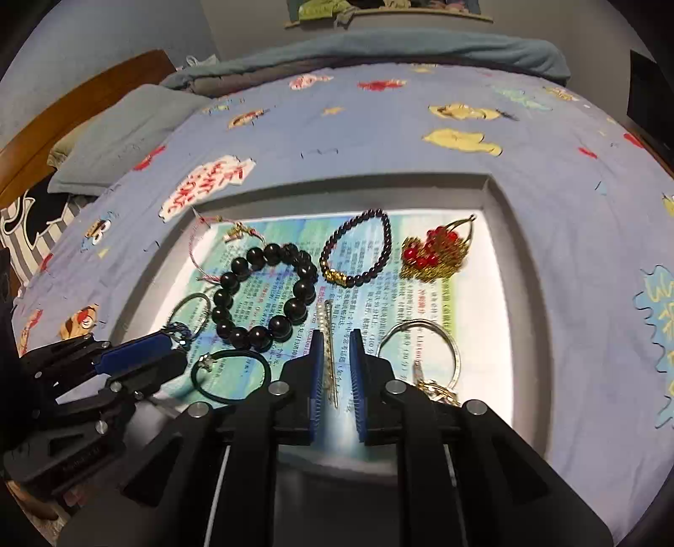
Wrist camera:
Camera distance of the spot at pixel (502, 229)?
~14.6cm.
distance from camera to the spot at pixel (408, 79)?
~51.1cm.
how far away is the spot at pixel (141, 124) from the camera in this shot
~63.2cm.
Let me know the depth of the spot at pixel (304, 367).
~9.4cm.
